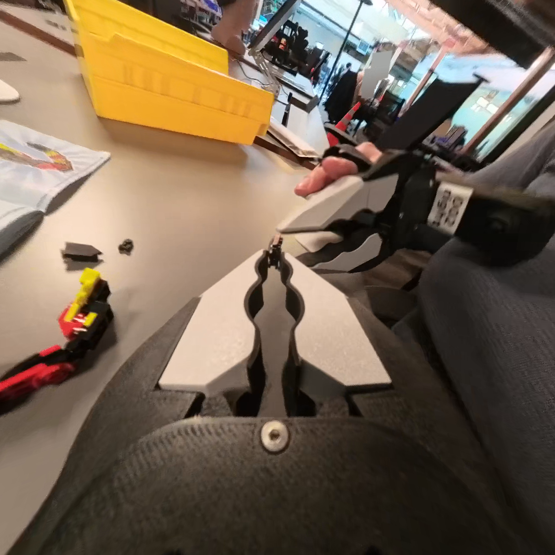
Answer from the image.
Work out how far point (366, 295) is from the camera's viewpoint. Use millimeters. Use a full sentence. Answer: From the viewpoint of this photo, point (366, 295) is 308 mm away.
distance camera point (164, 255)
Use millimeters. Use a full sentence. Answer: From the viewpoint of this photo, point (164, 255) is 220 mm away.
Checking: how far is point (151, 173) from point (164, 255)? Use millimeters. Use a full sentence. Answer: The distance separating point (151, 173) and point (164, 255) is roughly 146 mm.
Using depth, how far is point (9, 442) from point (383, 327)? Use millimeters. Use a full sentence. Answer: Between point (9, 442) and point (383, 327), the distance is 177 mm.
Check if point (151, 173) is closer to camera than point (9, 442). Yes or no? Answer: No.
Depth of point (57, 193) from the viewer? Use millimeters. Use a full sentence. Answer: The distance from the camera to point (57, 193) is 207 mm.
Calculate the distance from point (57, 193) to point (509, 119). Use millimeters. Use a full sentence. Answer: In the real scene, point (57, 193) and point (509, 119) are separated by 6617 mm, point to point.
